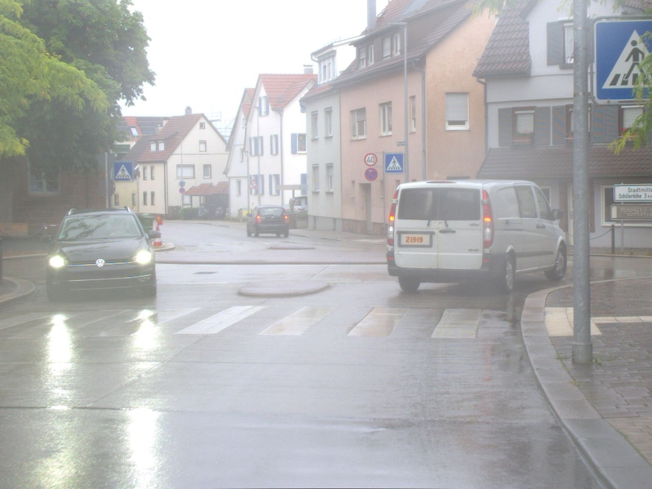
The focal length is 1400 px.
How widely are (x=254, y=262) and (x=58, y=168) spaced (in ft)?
58.3

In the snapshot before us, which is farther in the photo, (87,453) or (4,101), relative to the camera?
(4,101)

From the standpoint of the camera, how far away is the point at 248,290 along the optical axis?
23.2 metres

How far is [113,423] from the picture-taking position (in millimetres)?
9838

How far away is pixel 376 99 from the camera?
2470 inches

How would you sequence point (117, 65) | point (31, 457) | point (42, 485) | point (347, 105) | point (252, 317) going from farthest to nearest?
point (347, 105) > point (117, 65) > point (252, 317) > point (31, 457) > point (42, 485)

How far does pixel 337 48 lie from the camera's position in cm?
7111

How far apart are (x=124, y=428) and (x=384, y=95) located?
2050 inches

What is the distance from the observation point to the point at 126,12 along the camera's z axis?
144 feet

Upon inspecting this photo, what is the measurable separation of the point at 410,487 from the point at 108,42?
3799 cm

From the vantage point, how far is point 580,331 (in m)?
16.3

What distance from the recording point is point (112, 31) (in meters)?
43.6

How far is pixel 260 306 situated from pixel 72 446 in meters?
11.3

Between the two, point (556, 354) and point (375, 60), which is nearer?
point (556, 354)

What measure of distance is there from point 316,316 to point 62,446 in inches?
375

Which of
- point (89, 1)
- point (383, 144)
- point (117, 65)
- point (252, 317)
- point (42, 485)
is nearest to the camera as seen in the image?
point (42, 485)

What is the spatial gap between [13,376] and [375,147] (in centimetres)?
5088

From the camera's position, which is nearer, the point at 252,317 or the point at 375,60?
the point at 252,317

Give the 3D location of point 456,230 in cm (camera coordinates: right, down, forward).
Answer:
(205, -23, 2193)

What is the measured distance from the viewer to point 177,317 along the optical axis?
18.5 m

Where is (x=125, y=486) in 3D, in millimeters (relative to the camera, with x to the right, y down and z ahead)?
(-1109, 1328, 7714)

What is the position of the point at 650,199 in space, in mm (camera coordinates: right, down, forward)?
(9418, -1293, 40481)

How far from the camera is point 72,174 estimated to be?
50.3 meters
